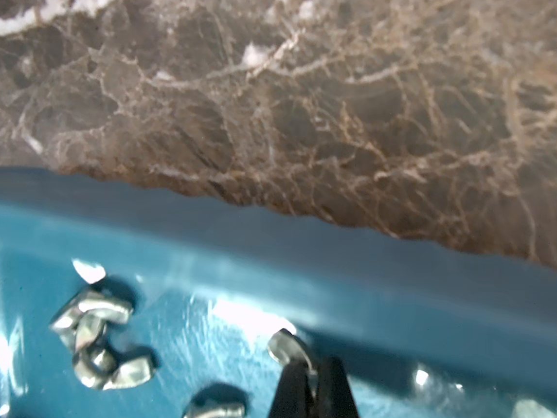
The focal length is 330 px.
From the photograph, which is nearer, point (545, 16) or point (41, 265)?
point (545, 16)

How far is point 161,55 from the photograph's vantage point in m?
0.107

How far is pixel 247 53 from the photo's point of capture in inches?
3.85

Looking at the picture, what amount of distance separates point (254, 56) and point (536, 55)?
0.075 m

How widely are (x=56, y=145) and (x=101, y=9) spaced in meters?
0.049

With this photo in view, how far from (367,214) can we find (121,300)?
9.2 cm

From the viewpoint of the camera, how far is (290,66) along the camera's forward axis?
0.310 feet

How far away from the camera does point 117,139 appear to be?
0.118m

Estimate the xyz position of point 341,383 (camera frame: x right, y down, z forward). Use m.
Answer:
(0.016, 0.041, 0.083)

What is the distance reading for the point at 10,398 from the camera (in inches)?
6.07

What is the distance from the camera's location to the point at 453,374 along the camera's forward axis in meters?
0.093

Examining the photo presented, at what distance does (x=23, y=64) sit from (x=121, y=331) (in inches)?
3.90

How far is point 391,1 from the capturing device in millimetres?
83

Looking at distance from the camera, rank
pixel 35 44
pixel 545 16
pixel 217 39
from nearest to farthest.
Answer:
pixel 545 16
pixel 217 39
pixel 35 44

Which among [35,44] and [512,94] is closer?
[512,94]

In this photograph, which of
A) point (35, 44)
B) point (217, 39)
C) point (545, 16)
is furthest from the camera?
point (35, 44)

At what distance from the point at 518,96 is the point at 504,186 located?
2.2 cm

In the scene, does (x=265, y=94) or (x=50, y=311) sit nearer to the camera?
(x=265, y=94)

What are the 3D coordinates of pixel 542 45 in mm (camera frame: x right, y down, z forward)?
(65, -38, 74)

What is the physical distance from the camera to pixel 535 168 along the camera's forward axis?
0.079 metres

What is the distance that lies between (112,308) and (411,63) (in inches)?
4.88

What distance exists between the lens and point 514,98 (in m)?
0.078

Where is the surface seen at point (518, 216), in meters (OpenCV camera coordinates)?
(0.064, 0.002, 0.082)
